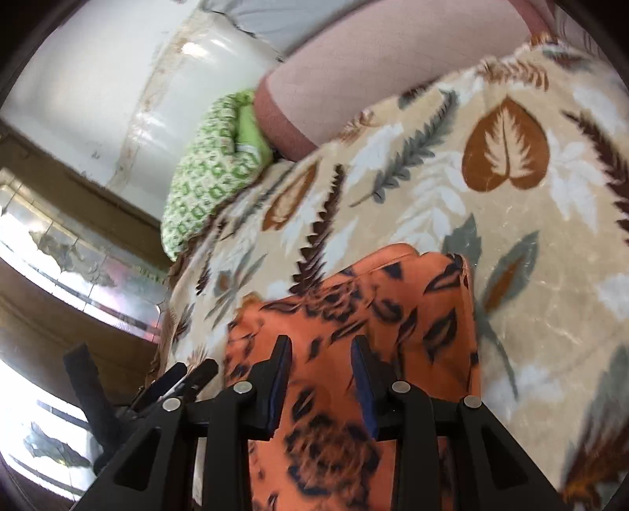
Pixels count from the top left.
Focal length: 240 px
How much distance separates the camera from the orange cloth located at (353, 314)?
6.5 inches
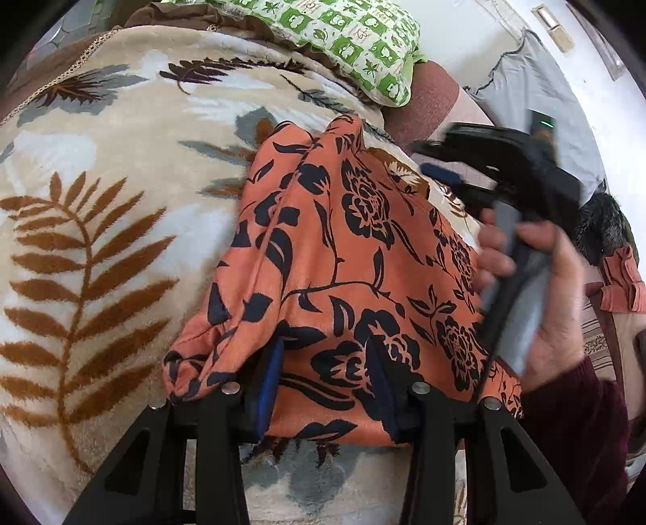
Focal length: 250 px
How much distance separates the camera from the pink-brown bolster located at (436, 96)?
14.4 inches
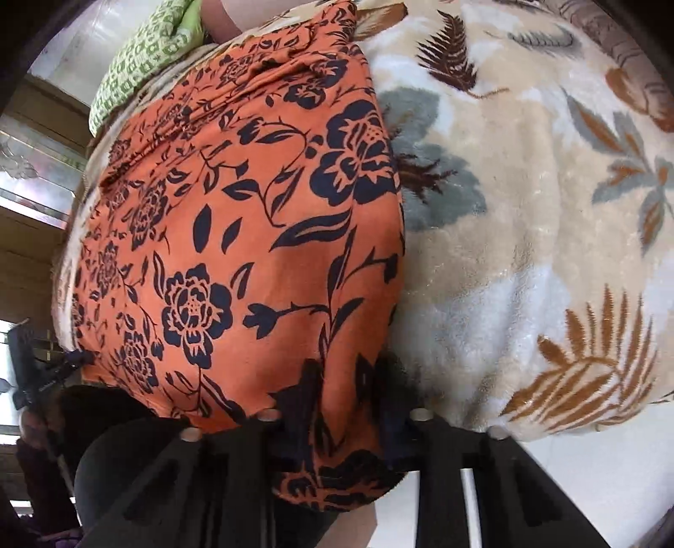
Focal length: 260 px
How much distance separates the camera from the blanket located at (527, 253)?
3.7 inches
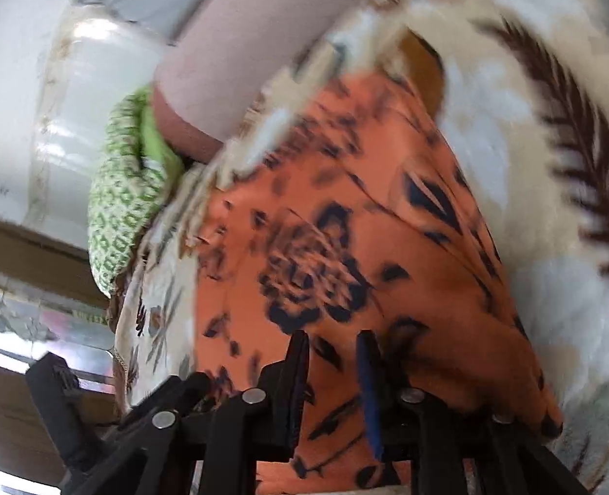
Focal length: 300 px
How much distance separates the camera from point (210, 376)?
7.7 inches
